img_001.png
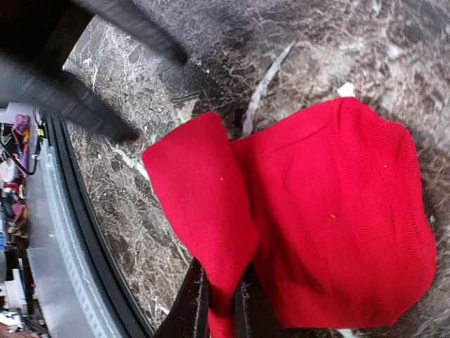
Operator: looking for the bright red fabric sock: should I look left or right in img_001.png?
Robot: right
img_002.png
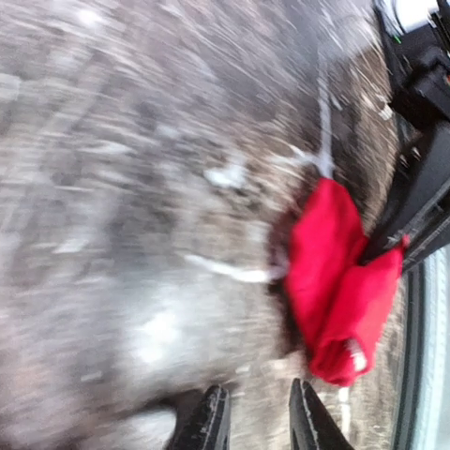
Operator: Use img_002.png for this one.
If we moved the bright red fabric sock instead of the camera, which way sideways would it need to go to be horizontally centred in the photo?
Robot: left
